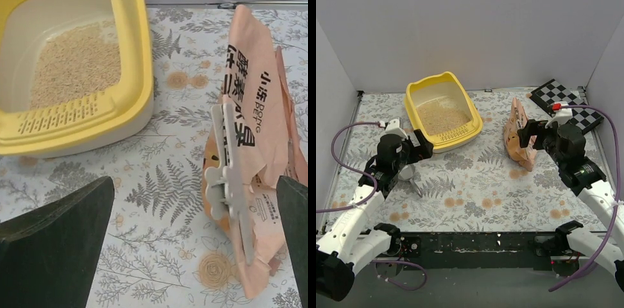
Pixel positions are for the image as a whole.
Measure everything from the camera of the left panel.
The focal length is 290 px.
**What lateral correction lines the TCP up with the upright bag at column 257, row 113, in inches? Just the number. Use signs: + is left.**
-2.5

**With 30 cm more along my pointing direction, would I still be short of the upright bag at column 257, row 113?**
no

